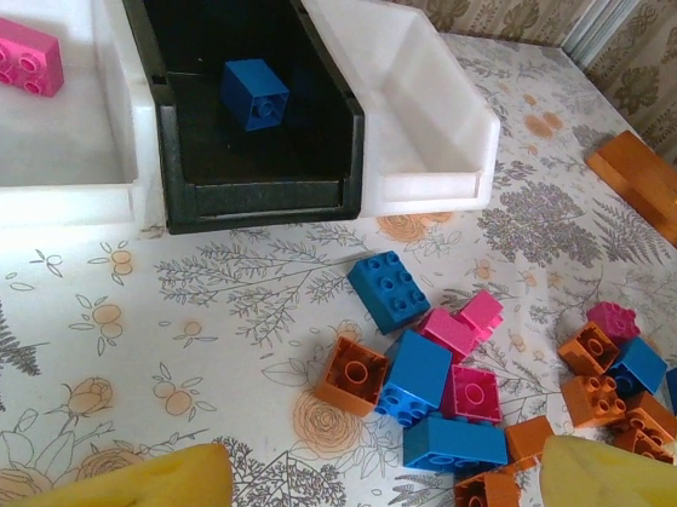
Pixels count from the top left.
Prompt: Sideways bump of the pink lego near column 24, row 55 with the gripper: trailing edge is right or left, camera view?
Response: Right.

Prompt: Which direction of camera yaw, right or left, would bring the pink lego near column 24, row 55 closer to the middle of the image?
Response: Left.

